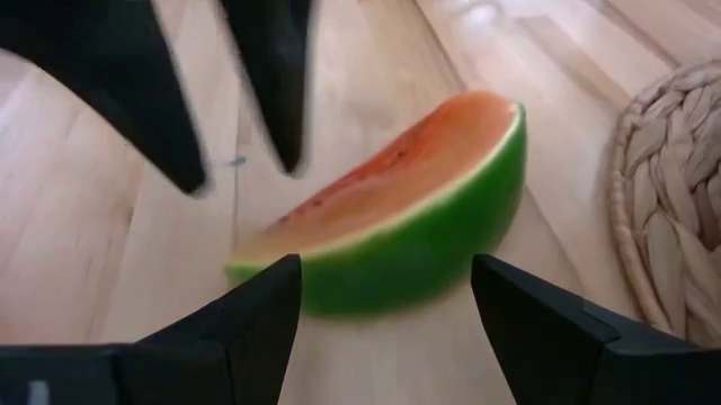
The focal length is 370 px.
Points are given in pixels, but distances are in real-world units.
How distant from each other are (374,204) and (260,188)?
7.5 cm

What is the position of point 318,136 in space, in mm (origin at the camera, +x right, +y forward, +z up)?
(-23, 199, 37)

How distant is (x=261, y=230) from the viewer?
162 millimetres

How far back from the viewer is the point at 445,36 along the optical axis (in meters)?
0.263

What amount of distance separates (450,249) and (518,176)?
0.042 meters

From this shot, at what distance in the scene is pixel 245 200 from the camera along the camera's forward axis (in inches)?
6.80

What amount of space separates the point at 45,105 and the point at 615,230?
1.027 ft

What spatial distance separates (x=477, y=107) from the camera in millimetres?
151

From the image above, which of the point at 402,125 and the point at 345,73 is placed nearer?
the point at 402,125

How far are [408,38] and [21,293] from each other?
10.14 inches

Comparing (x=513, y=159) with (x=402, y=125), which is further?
(x=402, y=125)

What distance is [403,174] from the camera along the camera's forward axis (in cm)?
13.3

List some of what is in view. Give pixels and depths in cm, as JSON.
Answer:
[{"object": "watermelon slice", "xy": [393, 214], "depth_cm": 11.7}]

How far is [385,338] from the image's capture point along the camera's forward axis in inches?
5.26

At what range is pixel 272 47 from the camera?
9.8cm

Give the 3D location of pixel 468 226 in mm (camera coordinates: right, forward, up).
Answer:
(37, 127, -7)

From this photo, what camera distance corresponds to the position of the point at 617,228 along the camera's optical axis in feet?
0.507

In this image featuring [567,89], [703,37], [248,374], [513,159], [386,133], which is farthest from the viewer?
[703,37]
